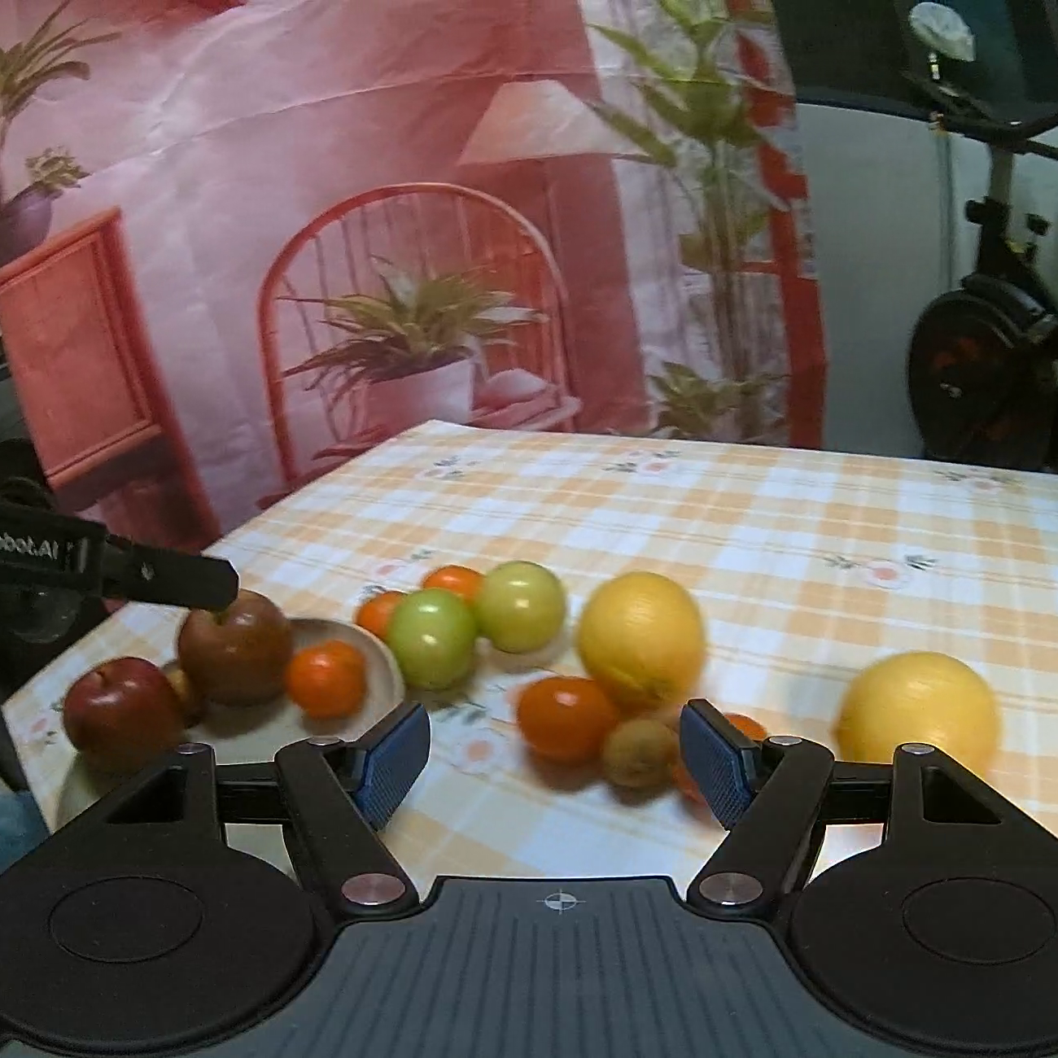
distance between the tomato-ish orange fruit at (x=570, y=719) and the kiwi at (x=639, y=754) (cm): 3.0
width of the tomato-ish orange fruit at (x=570, y=719) in scene (cm): 3.9
depth of the kiwi at (x=639, y=754) (cm): 21.3
